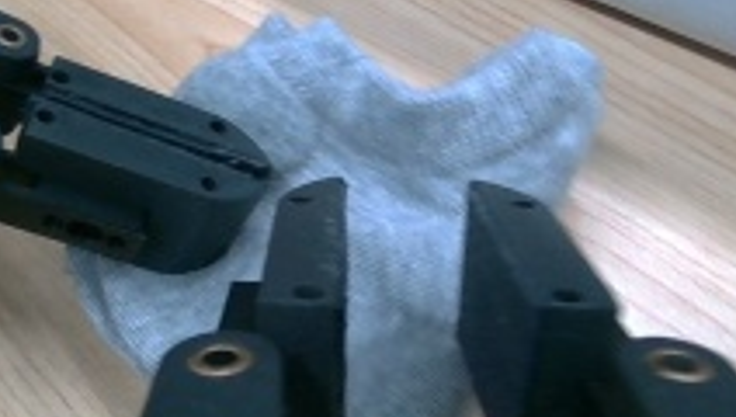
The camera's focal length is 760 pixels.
[request] Is it more than 5 centimeters from the camera to the sock at <397, 168>? (Y/N)
[reply] Y
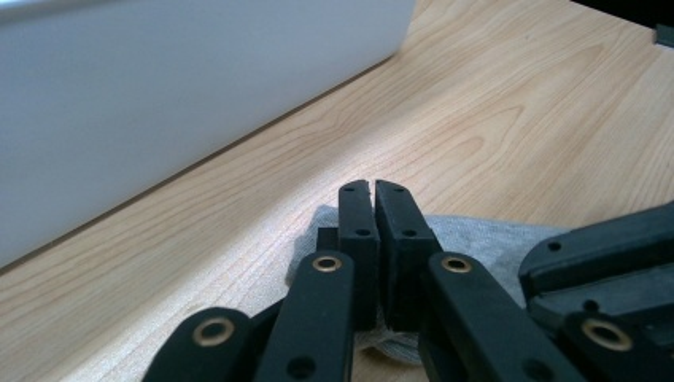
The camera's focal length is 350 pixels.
[request] Is it more than 20 centimeters from the camera to point <251, 32>? (Y/N)
[reply] N
